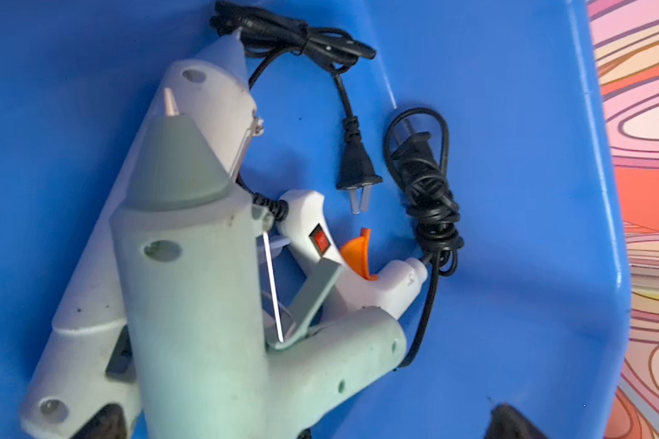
Input: If the small orange-trigger glue gun located at (312, 235) is pushed straight away from the large white glue gun located at (87, 302), which way does the small orange-trigger glue gun located at (312, 235) slide in the image, right or left?
Output: right
Input: If things can only be pushed leftward in the camera's view, which of the large white glue gun located at (87, 302) or the small orange-trigger glue gun located at (312, 235) should be pushed to widen the gap between them?
Output: the large white glue gun
Input: For a person standing where the camera is and facing the same way, which hand, left or right, is nearer to the large mint glue gun located at (200, 341)?
Output: left
Input: If y counts upward from the bottom of the image, does min(y of the small orange-trigger glue gun located at (312, 235), y of the large mint glue gun located at (200, 341)) equal the y of the small orange-trigger glue gun located at (312, 235)?
Output: no
Input: Sorting objects by depth in ascending order, with depth measured from the camera, which comes first, the large white glue gun located at (87, 302) or the small orange-trigger glue gun located at (312, 235)?
Output: the large white glue gun
